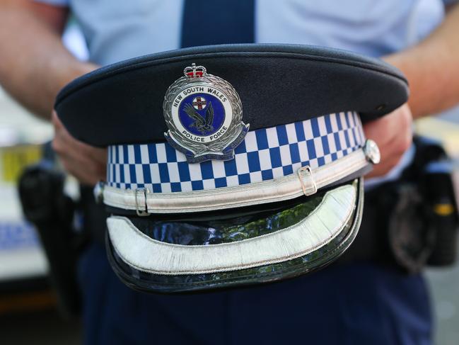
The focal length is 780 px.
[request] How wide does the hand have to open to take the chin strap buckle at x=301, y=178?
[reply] 0.009 m.
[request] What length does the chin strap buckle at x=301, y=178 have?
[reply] 0.020 m.
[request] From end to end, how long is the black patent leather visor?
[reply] 0.164 m.
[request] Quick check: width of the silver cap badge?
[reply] 0.053 m.
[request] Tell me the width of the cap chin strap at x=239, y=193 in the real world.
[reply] 0.013 m.
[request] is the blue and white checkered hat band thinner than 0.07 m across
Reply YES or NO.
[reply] YES.
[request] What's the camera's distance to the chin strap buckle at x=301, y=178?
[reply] 0.511 m.
